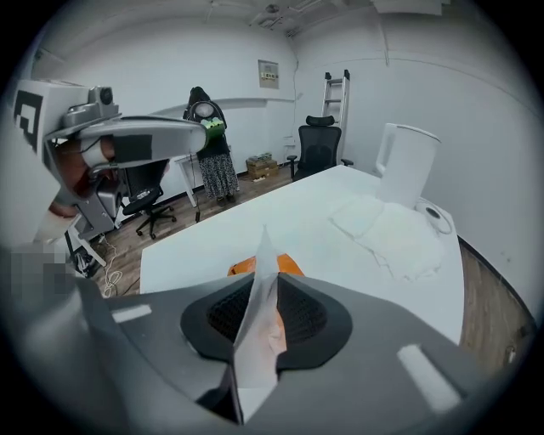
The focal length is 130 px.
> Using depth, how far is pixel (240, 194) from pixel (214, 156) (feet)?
about 2.6 ft
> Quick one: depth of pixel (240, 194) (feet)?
about 6.3 ft
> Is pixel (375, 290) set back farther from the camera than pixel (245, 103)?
no
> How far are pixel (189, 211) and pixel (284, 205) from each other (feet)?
about 5.9 ft
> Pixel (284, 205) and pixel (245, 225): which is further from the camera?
pixel (284, 205)
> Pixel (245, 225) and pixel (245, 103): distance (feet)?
about 7.8 ft
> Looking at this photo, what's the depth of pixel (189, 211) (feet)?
about 5.4 ft
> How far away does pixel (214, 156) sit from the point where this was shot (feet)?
about 4.0 ft
